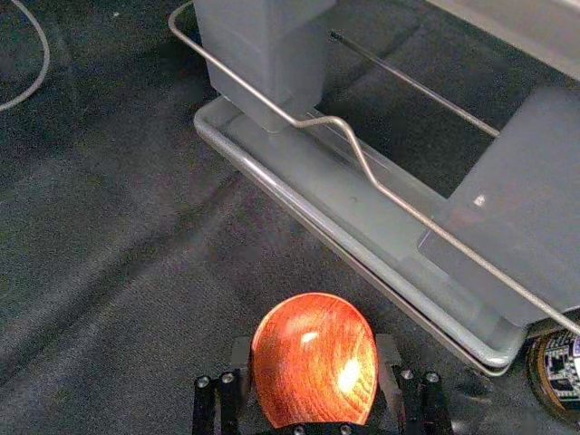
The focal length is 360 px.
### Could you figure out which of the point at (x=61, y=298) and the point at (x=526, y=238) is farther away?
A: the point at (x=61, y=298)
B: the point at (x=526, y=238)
A: the point at (x=61, y=298)

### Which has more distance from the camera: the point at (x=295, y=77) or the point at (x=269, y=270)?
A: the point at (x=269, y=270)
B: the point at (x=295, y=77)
A: the point at (x=269, y=270)

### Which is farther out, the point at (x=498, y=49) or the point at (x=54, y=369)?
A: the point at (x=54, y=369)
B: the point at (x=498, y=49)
B: the point at (x=498, y=49)

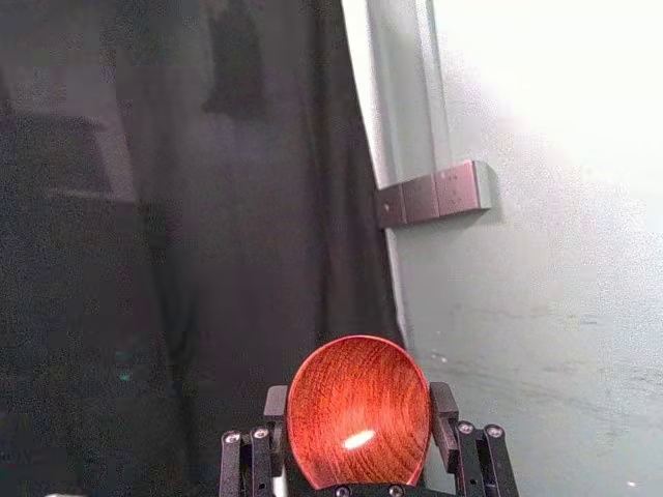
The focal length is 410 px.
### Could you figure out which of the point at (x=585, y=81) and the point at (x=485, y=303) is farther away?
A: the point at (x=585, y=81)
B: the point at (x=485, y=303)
B: the point at (x=485, y=303)

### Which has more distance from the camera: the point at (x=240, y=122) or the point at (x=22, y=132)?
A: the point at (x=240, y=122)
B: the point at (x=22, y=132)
A: the point at (x=240, y=122)

